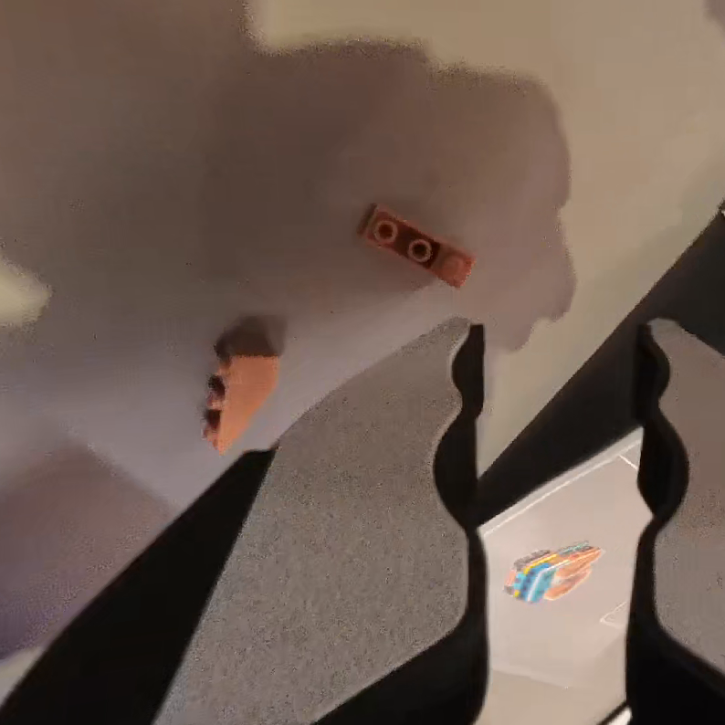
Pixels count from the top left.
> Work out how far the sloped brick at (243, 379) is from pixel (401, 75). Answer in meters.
0.069
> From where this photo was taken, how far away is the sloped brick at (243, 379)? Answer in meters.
0.164
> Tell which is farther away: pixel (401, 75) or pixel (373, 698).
pixel (401, 75)
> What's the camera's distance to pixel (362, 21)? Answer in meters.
0.143
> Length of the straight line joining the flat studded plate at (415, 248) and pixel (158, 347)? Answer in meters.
0.056
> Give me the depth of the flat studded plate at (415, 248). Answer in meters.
0.166
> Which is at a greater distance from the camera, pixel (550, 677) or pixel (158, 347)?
pixel (550, 677)
